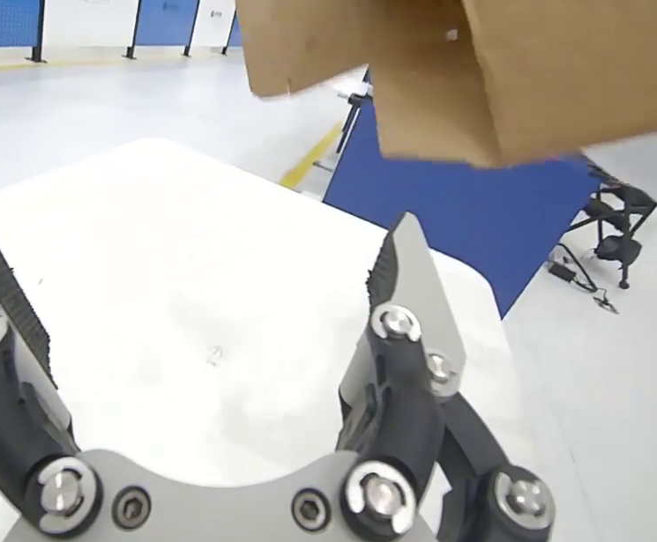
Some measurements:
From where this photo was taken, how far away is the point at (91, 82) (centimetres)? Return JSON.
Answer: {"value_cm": 290.2}
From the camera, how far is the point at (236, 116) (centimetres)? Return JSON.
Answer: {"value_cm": 348.4}
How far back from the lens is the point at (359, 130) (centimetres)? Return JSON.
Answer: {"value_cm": 118.0}
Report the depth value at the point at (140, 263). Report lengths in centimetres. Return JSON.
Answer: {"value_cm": 40.3}
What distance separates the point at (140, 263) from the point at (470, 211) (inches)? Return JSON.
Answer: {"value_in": 41.0}
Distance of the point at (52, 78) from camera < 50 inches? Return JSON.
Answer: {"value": false}
